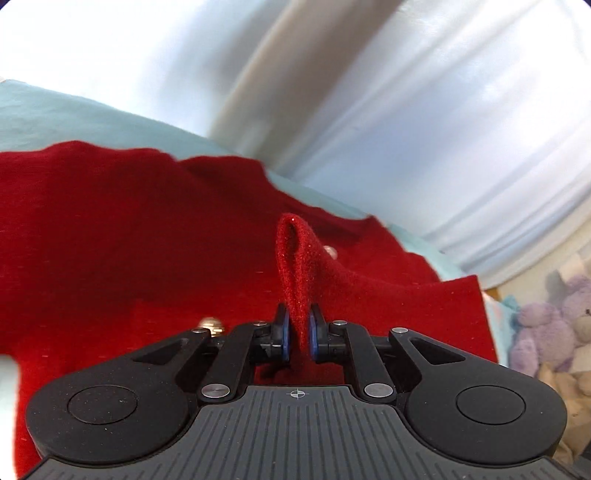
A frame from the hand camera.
**Question:** Camera-to-spot at column 489, row 57 range (mm)? Return JSON.
**Answer:** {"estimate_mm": 233}

**Question:** Camera-to-spot at column 175, row 350 range (mm)? Return JSON.
**Answer:** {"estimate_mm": 80}

**Question:** Camera-to-spot at column 311, row 90 range (mm)? Return JSON.
**Answer:** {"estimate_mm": 295}

